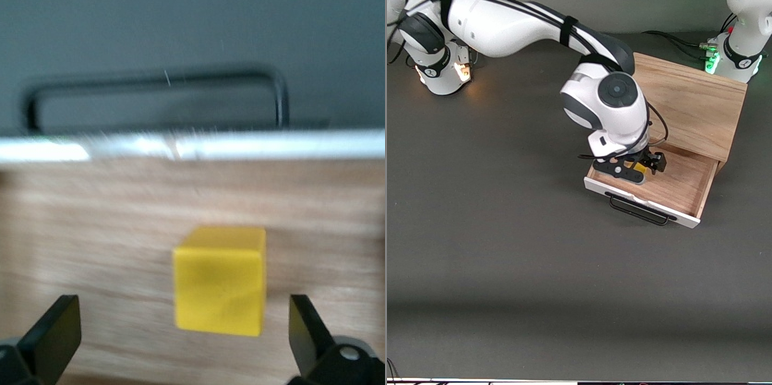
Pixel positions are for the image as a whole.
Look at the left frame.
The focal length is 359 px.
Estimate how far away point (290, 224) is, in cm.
25.1
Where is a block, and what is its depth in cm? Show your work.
Location: (219, 279)
Opposite edges: (174, 281), (266, 281)
Apparent span = 266 - 174 = 92 px
Actual span ≈ 5.0 cm
Distance = focal length × actual span / apparent span = 359 × 5.0 / 92 = 19.5 cm
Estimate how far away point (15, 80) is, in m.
0.355
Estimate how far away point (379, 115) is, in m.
0.302
